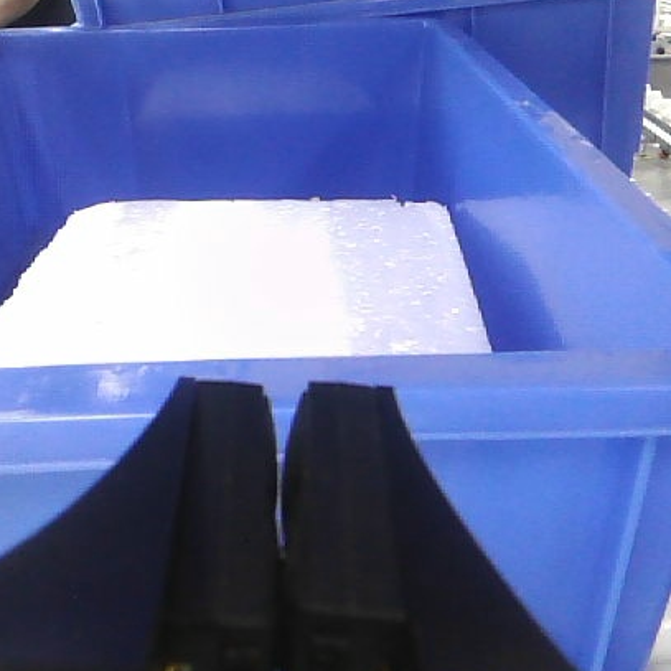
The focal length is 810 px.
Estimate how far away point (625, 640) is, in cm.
24.8
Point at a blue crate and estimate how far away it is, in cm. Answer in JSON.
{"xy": [571, 442], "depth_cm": 21.2}
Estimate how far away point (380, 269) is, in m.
0.45
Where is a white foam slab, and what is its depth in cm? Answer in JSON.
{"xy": [139, 279], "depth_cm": 44.3}
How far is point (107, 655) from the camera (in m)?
0.06
